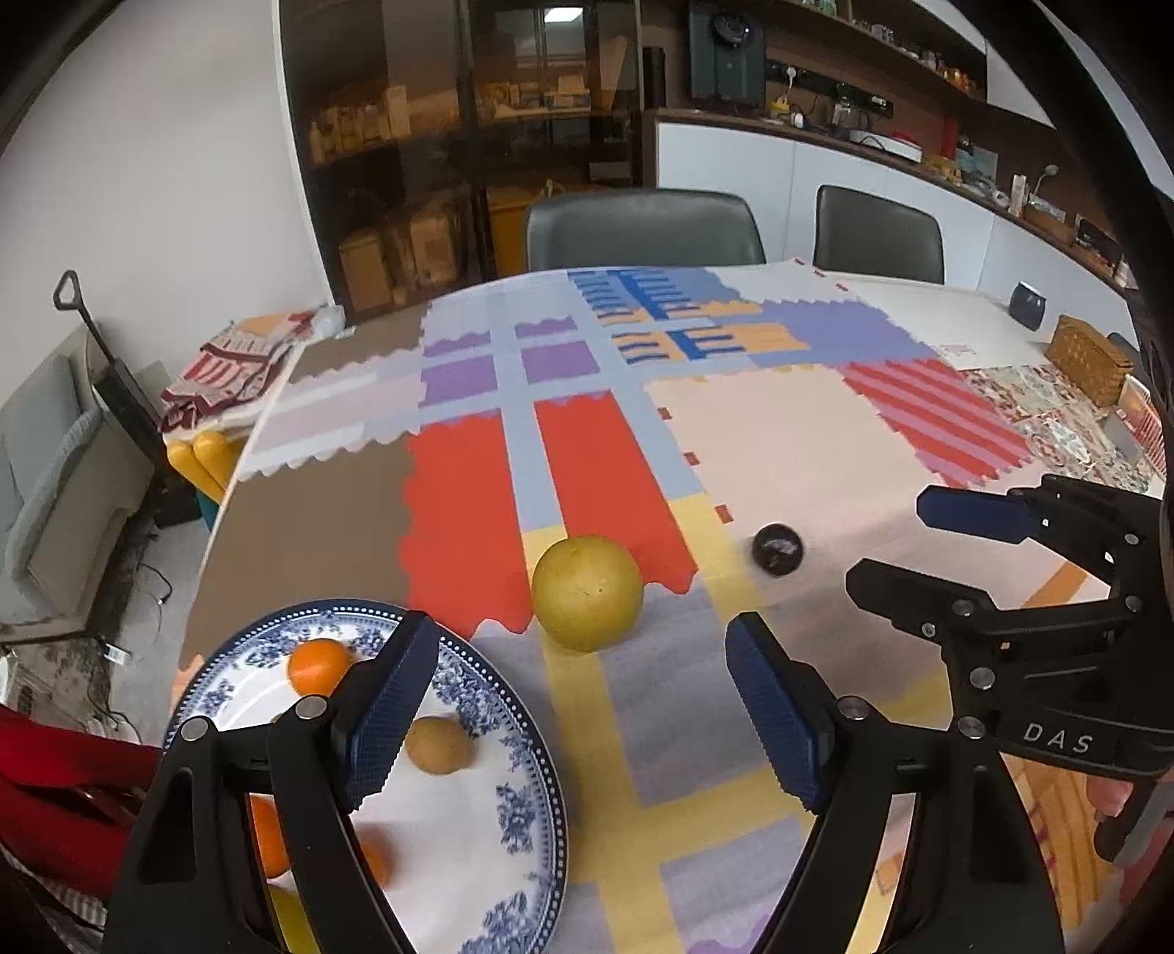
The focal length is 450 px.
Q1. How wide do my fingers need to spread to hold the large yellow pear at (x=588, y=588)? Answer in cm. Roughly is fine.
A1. 4

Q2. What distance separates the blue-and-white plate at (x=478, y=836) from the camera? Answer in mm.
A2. 135

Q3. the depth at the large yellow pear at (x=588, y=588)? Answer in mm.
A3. 174

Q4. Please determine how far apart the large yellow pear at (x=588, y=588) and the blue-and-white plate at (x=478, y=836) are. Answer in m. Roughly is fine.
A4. 0.11

